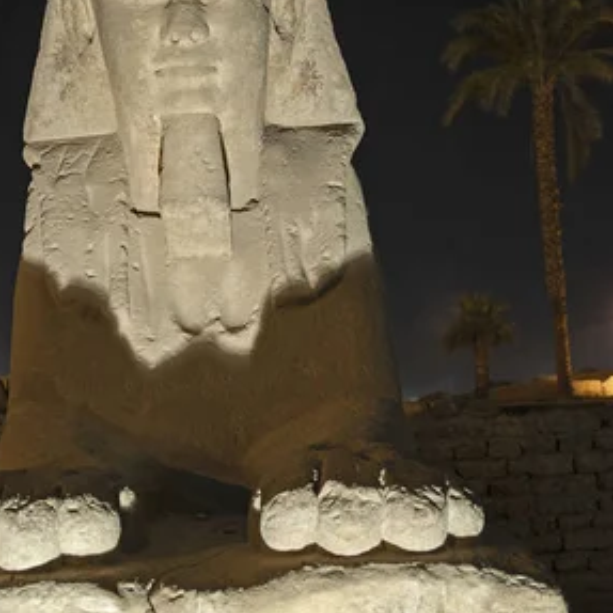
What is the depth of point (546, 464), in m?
5.293
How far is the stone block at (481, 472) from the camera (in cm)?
530.5
